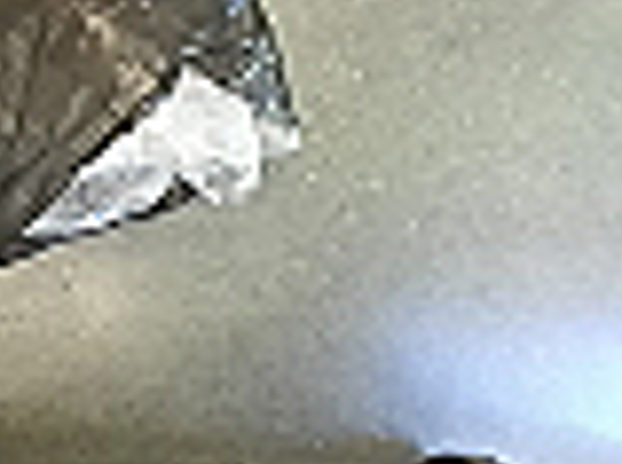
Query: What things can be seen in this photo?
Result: A dark brown and silvery object with a white patch, a greyish-beige surface, and a small black thing at the bottom edge.
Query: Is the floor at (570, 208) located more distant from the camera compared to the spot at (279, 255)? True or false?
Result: True.
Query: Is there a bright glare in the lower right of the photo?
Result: Yes, a bluish-white one.
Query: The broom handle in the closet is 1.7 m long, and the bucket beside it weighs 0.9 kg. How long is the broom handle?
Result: 1.7 m
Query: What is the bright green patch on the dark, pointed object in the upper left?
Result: The patch is white, not green; it's unclear what it is.
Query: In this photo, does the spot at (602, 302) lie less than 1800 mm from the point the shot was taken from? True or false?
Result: True.
